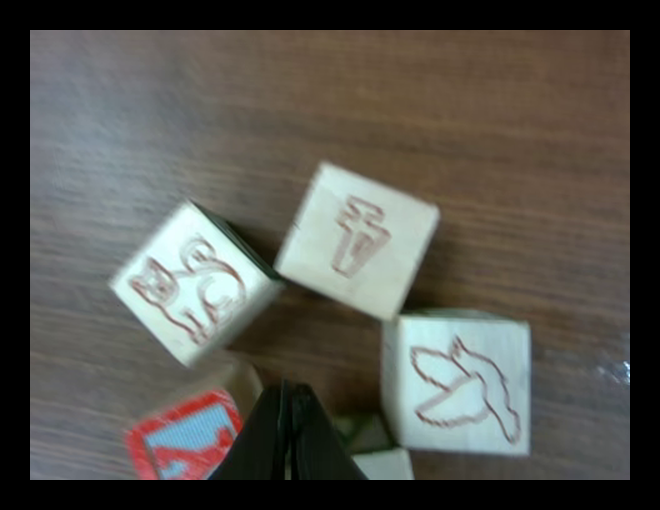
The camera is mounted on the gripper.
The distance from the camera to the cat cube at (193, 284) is 9.7 cm.
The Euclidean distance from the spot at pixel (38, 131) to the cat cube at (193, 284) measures 9.0 cm.
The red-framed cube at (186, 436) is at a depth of 9.7 cm.
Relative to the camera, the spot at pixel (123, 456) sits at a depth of 12.4 cm.
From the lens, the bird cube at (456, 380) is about 9.6 cm away.
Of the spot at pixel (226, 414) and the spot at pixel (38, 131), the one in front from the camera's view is the spot at pixel (226, 414).
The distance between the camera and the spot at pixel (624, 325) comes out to 12.6 cm.
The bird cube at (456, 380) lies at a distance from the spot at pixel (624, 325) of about 6.5 cm.
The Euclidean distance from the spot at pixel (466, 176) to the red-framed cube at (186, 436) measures 10.8 cm.
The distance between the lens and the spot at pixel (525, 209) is 12.8 cm.
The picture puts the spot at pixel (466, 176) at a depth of 12.9 cm.
